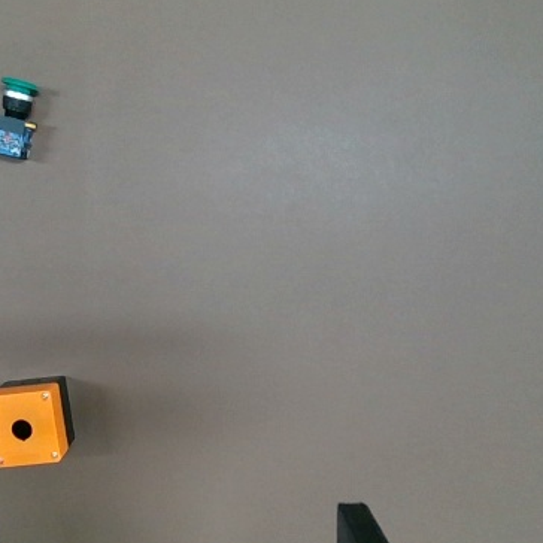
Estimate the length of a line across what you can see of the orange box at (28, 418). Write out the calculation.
True size ≈ 8.7 cm
Edges: (25, 381), (33, 464)
Size in the image = √((33 - 25)² + (464 - 381)²) = 83 px
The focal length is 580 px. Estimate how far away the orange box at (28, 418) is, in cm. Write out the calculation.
Distance from the camera = focal length · true size / size in the image = 580 · 8.7 / 83 = 60.8 cm
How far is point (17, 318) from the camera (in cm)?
64.1
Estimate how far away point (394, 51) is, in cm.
59.2
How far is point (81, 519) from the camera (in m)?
0.67
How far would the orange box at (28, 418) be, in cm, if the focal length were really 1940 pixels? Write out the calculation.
Distance from the camera = focal length · true size / size in the image = 1940 · 8.7 / 83 = 203.3 cm
